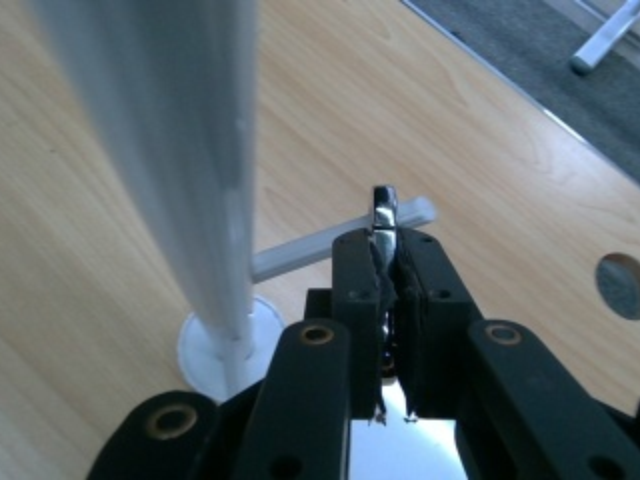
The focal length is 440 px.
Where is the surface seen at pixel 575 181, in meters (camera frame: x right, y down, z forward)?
(0.197, -0.046, 0.324)

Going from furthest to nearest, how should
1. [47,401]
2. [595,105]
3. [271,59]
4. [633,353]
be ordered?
[595,105]
[271,59]
[633,353]
[47,401]

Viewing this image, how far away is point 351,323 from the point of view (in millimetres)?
79

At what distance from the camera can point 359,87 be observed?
12.89 inches

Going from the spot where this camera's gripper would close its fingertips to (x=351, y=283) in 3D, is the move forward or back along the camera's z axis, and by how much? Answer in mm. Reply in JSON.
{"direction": "back", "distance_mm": 26}

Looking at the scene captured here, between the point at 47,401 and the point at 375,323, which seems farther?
the point at 47,401

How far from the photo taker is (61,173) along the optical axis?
0.27 meters

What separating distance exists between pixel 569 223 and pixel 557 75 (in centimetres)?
116.8

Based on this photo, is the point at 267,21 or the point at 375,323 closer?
the point at 375,323

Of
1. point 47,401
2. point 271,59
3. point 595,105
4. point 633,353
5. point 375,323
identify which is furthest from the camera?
point 595,105

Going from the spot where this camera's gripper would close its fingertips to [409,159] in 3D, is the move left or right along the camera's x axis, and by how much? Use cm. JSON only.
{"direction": "right", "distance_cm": 4.9}

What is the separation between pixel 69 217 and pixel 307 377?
0.25 meters

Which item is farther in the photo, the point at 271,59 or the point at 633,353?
the point at 271,59

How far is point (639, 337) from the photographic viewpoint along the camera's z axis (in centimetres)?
28.1

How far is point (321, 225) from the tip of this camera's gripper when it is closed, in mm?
172

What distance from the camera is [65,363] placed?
23.4 cm

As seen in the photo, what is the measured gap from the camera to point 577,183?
323mm

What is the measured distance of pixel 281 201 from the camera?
0.934ft

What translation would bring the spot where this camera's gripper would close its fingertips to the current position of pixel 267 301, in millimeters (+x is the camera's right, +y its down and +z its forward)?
(-45, 28, 133)

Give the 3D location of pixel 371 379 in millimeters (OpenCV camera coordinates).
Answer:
(9, 25, 79)

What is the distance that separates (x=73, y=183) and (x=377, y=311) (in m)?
0.25

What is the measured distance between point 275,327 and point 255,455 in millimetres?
194

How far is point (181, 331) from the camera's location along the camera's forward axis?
247 millimetres

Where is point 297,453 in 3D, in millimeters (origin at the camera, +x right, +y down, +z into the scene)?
(-3, 24, 50)

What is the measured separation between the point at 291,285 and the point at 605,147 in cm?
125.3

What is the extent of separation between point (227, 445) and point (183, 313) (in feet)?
0.66

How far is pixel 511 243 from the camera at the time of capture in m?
0.29
